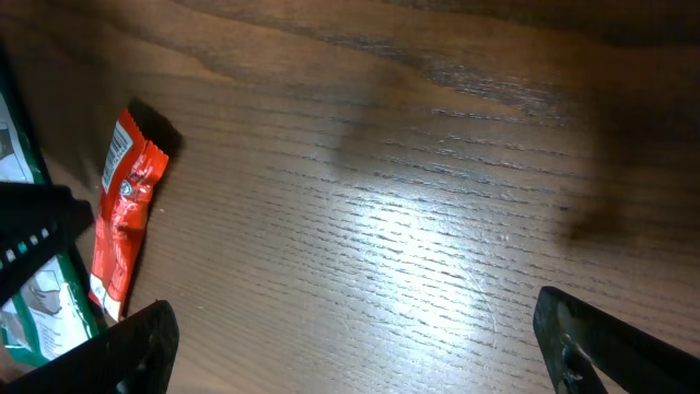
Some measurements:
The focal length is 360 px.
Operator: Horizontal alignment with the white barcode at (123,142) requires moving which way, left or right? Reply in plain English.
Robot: To bring the tool in line with the white barcode at (123,142), nudge it left.
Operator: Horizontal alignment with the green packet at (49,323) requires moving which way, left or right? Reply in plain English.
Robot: To bring the tool in line with the green packet at (49,323), nudge it left.
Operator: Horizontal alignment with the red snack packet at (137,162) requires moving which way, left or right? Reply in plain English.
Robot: To bring the tool in line with the red snack packet at (137,162), nudge it left.
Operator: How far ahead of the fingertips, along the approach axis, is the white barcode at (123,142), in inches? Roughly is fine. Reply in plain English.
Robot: The forward distance from the fingertips along the approach axis to the white barcode at (123,142) is 3 inches.
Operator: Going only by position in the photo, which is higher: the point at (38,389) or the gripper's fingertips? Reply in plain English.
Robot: In the photo, the gripper's fingertips appear higher than the point at (38,389).
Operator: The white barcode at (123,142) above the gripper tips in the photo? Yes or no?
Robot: Yes.
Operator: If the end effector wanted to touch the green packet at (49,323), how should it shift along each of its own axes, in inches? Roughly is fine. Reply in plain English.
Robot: The hand-frame displacement from the fingertips to the green packet at (49,323) is 8 inches left, 5 inches down and 5 inches forward.
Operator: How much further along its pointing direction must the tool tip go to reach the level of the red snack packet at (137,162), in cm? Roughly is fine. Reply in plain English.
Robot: Ignoring sideways offset, the red snack packet at (137,162) is ahead of the fingertips along the gripper's pointing direction by 8 centimetres.
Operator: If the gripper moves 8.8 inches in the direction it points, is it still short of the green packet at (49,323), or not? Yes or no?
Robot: No.
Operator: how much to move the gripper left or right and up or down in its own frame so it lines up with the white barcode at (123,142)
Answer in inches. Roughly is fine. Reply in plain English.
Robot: To center the white barcode at (123,142) on the tool axis, the gripper moves 4 inches left and 1 inch up.
